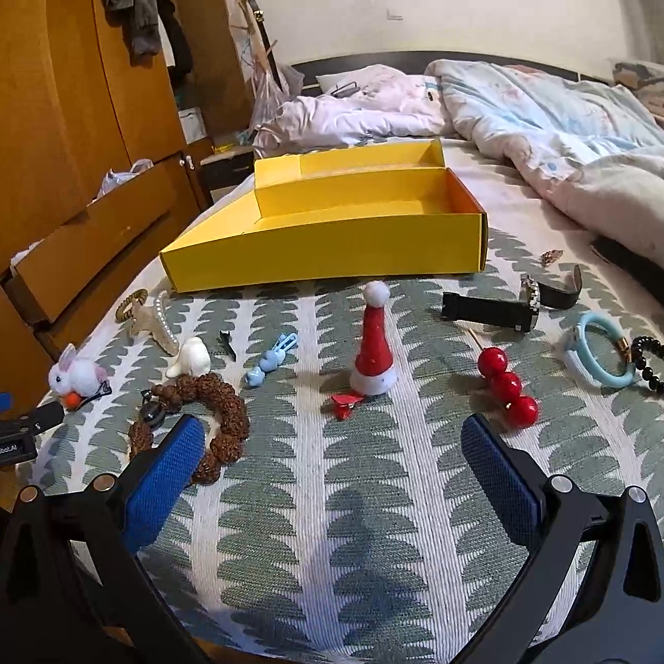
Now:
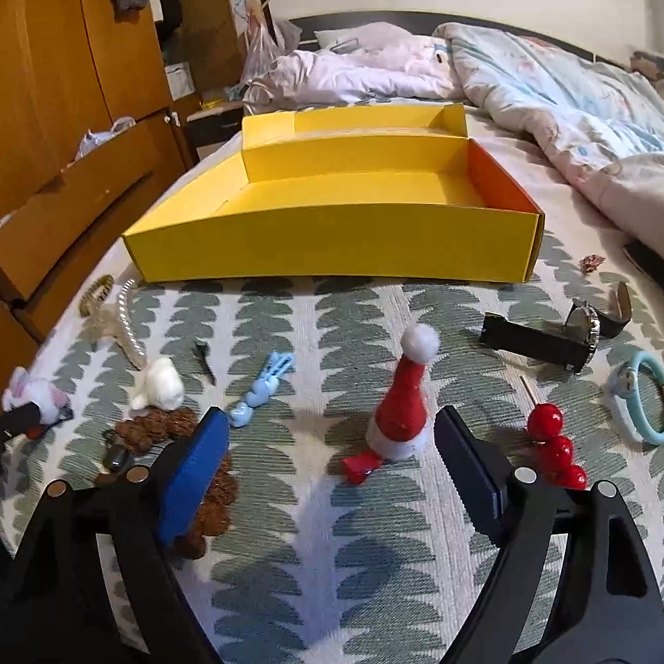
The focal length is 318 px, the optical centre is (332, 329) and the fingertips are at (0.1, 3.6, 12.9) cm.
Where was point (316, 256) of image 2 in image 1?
[314, 263]
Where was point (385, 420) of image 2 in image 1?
[360, 361]
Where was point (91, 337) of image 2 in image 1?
[128, 334]
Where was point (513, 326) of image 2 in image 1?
[465, 299]
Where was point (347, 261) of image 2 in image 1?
[338, 265]
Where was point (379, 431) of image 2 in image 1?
[357, 372]
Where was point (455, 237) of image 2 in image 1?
[418, 239]
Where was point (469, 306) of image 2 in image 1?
[434, 292]
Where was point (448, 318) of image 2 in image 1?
[416, 301]
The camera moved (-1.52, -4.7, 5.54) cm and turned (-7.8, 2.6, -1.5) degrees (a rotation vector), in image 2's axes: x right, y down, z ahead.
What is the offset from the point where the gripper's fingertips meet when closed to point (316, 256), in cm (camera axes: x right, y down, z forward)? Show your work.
In image 1: (314, 263)
Lens distortion: small
Corrected for the turn = (314, 263) rotated by (7.8, -2.6, 1.5) degrees = (301, 215)
Parallax in y = 215 - 256 = -41 px
Pixels from centre = 215 - 329 = -114 px
Depth = (focal length * move down - pixels from centre * move ahead) / parallax = (318 * (-4.7) - (-114) * 5.54) / (-41) = (-1494.6 - (-631.56)) / (-41) = -863.04 / (-41) = 21.0 cm
Right of the camera = (x - centre x) * depth / focal length = (316 - 332) * 21.0 / 318 = -1.1 cm
Down from the camera = (y - centre y) * depth / focal length = (256 - 329) * 21.0 / 318 = -4.8 cm
Offset = (right, down, depth) - fingertips = (-1.1, -4.8, 21.0) - (0.1, 3.6, 12.9) = (-1.2, -8.4, 8.1) cm
Is that point where the fingertips would close? no
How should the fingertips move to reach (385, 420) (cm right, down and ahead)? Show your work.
In image 1: (360, 361)
Lens distortion: small
Corrected for the turn = (360, 361) rotated by (7.8, -2.6, 1.5) degrees = (345, 318)
Parallax in y = 318 - 420 = -102 px
Pixels from centre = 318 - 329 = -11 px
Depth = (focal length * move down - pixels from centre * move ahead) / parallax = (318 * (-4.7) - (-11) * 5.54) / (-102) = (-1494.6 - (-60.94)) / (-102) = -1433.66 / (-102) = 14.1 cm
Right of the camera ≈ 2.4 cm
Down from the camera ≈ 4.2 cm
Offset = (right, down, depth) - fingertips = (2.4, 4.2, 14.1) - (0.1, 3.6, 12.9) = (2.3, 0.6, 1.2) cm
Is that point where the fingertips would close? maybe
